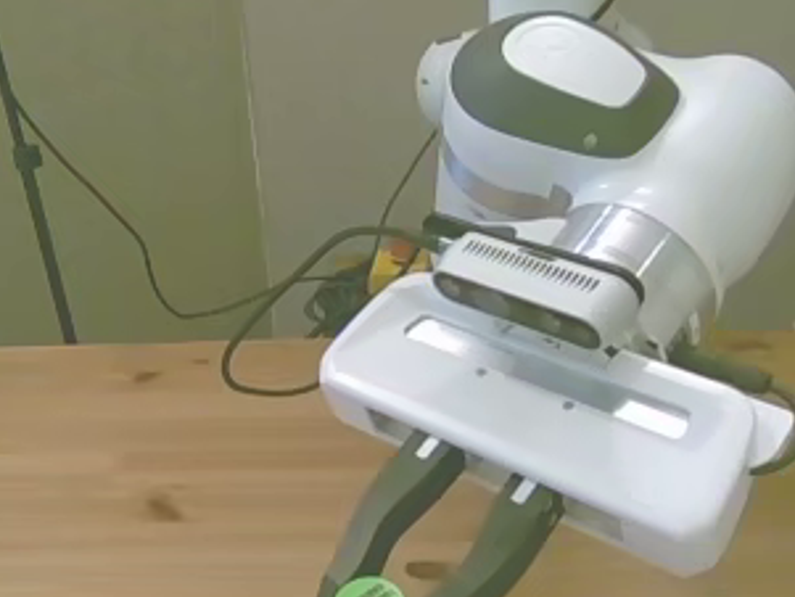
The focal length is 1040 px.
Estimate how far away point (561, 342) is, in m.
0.455
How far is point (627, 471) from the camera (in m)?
0.407
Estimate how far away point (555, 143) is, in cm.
47.8
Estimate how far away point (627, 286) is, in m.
0.441
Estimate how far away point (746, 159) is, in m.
0.475
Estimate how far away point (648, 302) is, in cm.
44.2
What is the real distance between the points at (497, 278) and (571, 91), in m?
0.092
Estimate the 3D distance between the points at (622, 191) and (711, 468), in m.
0.145
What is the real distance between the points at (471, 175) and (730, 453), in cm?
20.1
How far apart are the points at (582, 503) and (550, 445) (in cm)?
3.1
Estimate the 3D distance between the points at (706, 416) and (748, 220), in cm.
11.5
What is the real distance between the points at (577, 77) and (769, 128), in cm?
9.4
